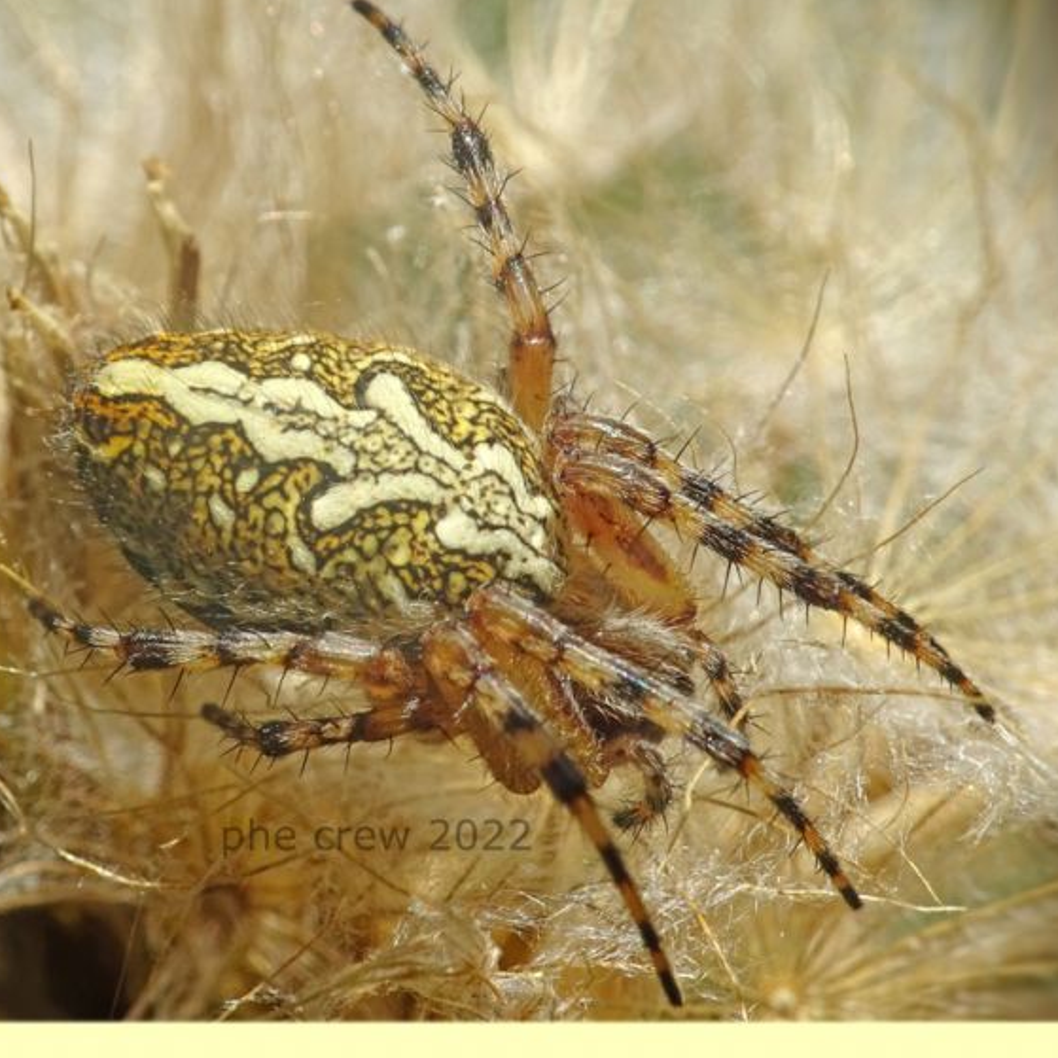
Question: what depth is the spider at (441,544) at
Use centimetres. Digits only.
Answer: 4.3

